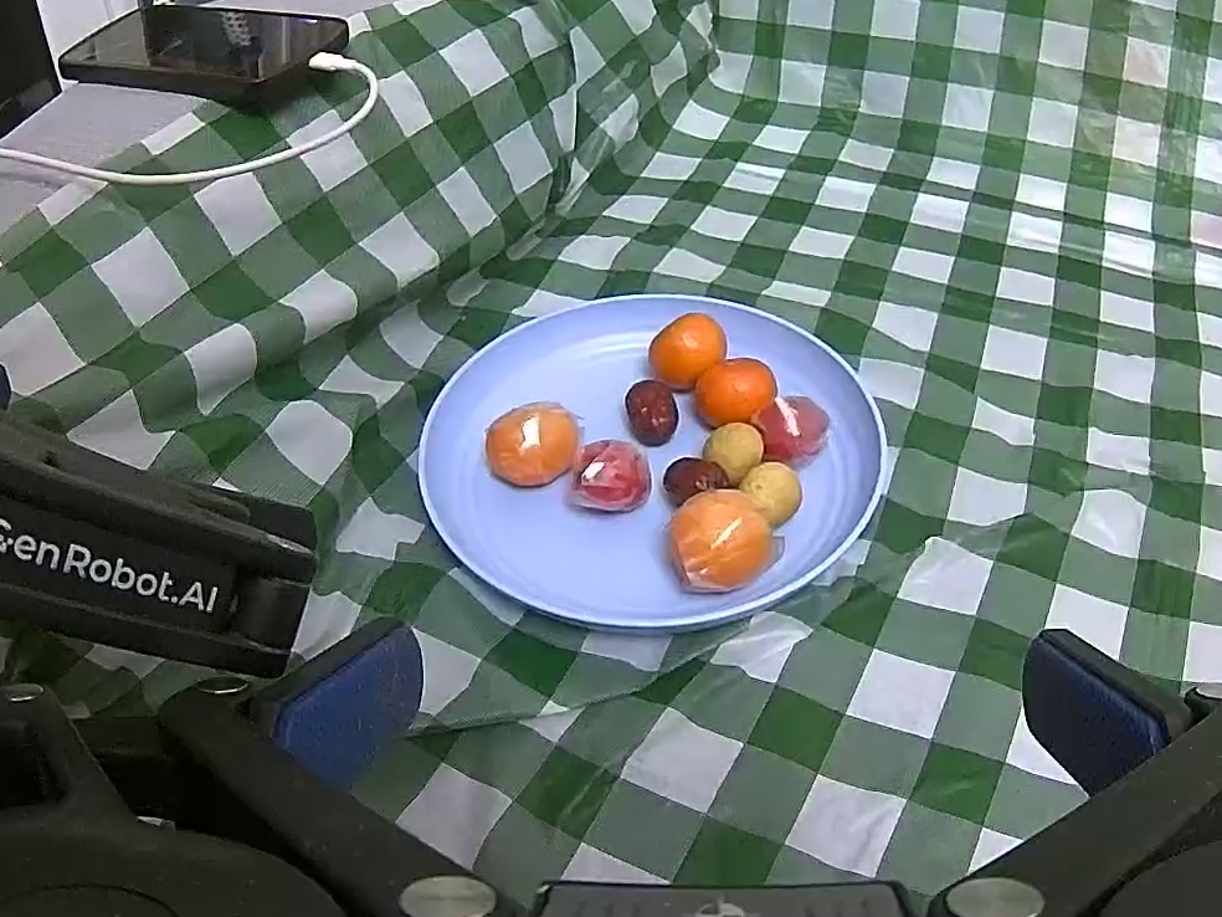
> Which side of the small yellow fruit located at <734, 447>, left or right in the camera view, faces away from the phone?
[A] right
[B] left
A
> Which of the phone or the small yellow fruit located at <734, 447> does not have the other one to its right, from the camera's view?
[A] the phone
[B] the small yellow fruit
B
> If you crop this photo a little at a time from the bottom edge, which of the small yellow fruit located at <734, 447> or the phone gets cut off first?
[A] the small yellow fruit
[B] the phone
A
